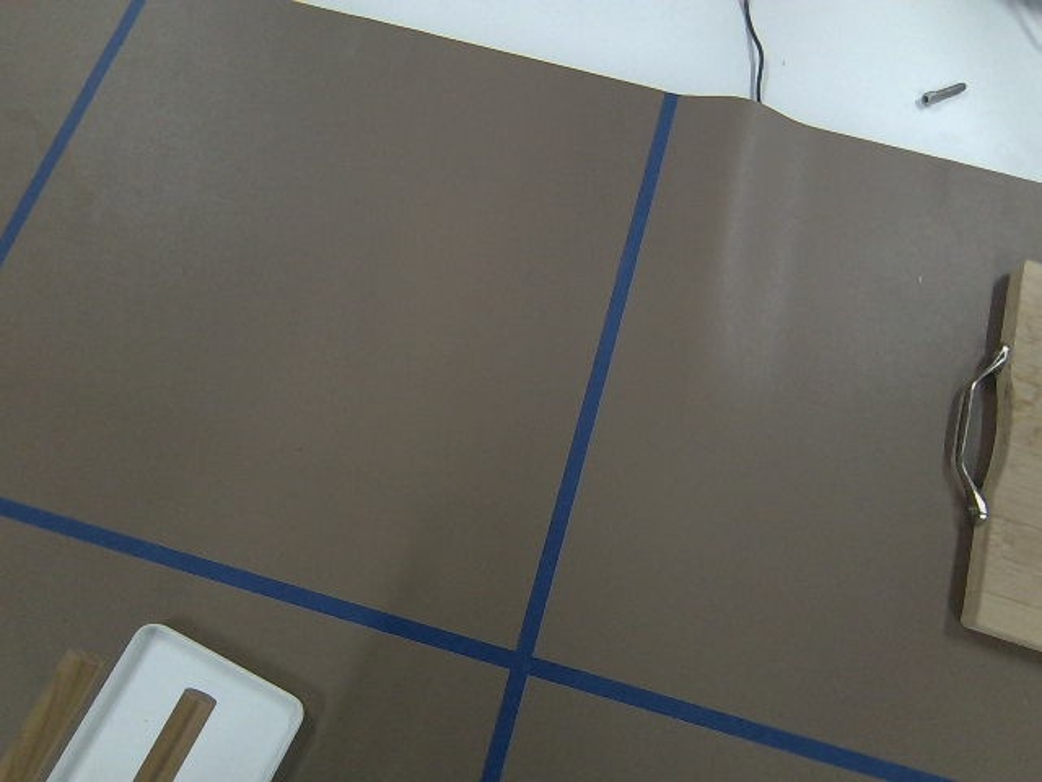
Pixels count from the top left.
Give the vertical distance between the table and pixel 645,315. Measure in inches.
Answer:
Approx. 0.0 inches
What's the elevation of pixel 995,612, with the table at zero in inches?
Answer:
Approx. 0.6 inches
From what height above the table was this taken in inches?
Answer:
Approx. 17.9 inches
